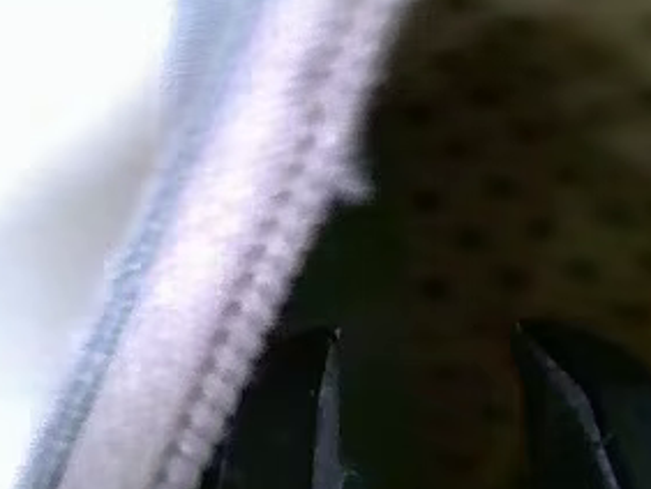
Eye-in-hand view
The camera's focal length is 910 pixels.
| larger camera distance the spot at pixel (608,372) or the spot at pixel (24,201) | spot at pixel (24,201) |
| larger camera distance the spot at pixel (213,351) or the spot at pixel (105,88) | spot at pixel (105,88) |
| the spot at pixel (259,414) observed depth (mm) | 70 |
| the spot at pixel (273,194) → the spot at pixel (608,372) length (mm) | 33 |
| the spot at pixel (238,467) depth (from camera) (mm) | 66 |
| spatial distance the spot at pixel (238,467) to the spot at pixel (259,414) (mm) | 5 |
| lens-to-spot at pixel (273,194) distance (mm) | 66 |
